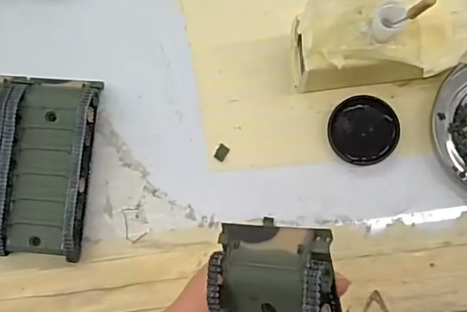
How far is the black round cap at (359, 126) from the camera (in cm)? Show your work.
Edges: (327, 130), (400, 130)
Real span ≈ 3.8 cm
Span in the image = 400 - 327 = 73 px
Focal length ≈ 490 px
Distance from the camera = focal length * real span / span in the image = 490 * 3.8 / 73 = 25.5 cm
